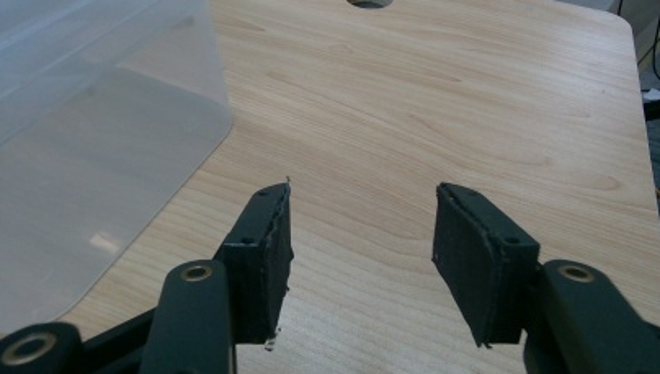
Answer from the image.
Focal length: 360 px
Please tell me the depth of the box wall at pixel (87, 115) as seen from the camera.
roughly 5.5 inches
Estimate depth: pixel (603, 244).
roughly 7.8 inches
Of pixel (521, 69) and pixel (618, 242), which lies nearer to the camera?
pixel (618, 242)
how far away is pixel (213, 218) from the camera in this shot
roughly 7.9 inches
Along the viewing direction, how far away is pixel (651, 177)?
roughly 9.0 inches
